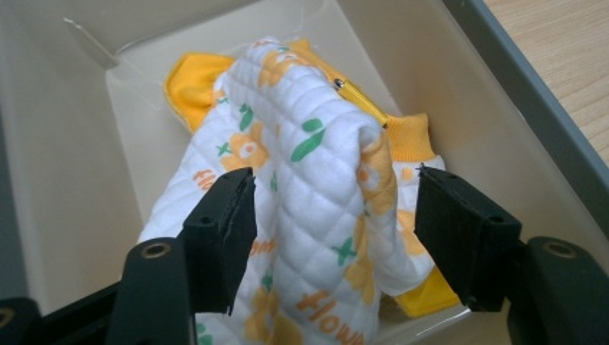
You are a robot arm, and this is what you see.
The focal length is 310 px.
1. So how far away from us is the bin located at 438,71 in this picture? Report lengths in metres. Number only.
0.149
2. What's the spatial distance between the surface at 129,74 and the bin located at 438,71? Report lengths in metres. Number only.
0.197
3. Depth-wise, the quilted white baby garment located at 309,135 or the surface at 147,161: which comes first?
quilted white baby garment located at 309,135
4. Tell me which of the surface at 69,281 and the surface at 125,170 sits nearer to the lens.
surface at 69,281
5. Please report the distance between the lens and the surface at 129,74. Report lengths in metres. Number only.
0.214
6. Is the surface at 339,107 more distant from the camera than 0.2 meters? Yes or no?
No.
